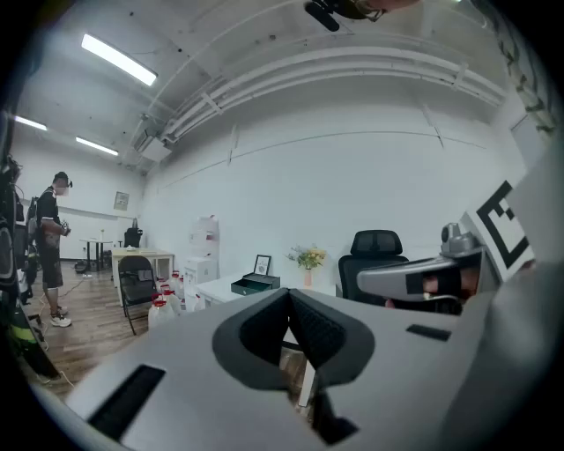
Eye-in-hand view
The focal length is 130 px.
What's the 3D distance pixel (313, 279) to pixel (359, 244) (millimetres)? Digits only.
480

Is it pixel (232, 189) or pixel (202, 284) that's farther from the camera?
pixel (232, 189)

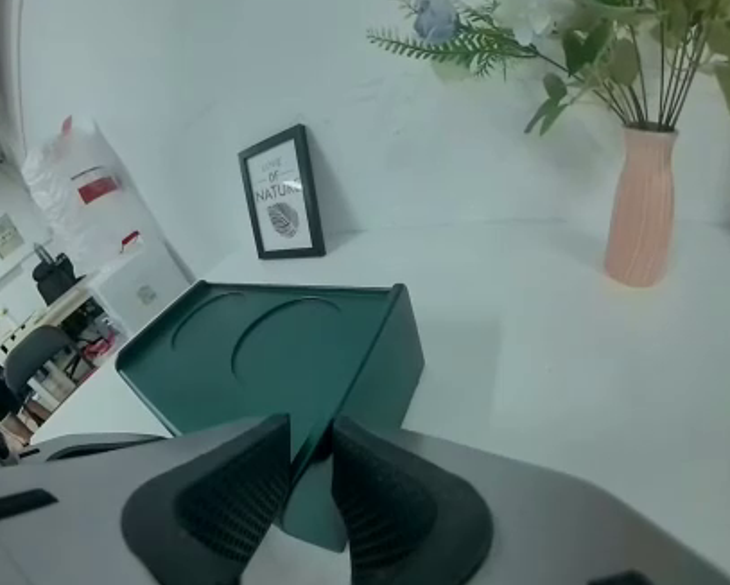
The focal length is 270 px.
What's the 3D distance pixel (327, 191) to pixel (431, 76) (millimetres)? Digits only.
226

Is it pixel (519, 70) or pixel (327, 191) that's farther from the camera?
pixel (327, 191)

